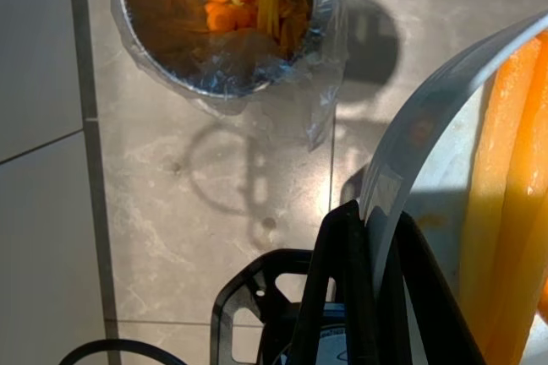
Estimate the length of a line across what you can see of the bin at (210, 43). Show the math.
Physical size ≈ 22.4 cm
Endpoints: (123, 43), (346, 43)
Apparent size = 346 − 123 = 223 px
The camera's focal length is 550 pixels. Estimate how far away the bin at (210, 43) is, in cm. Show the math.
Depth = focal length × physical size ÷ apparent size = 550 × 22.4 ÷ 223 = 55.2 cm
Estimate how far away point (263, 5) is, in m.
0.748
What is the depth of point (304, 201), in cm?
90.3
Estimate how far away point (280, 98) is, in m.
0.565
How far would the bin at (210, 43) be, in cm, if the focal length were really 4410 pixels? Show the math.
Depth = focal length × physical size ÷ apparent size = 4410 × 22.4 ÷ 223 = 443.0 cm
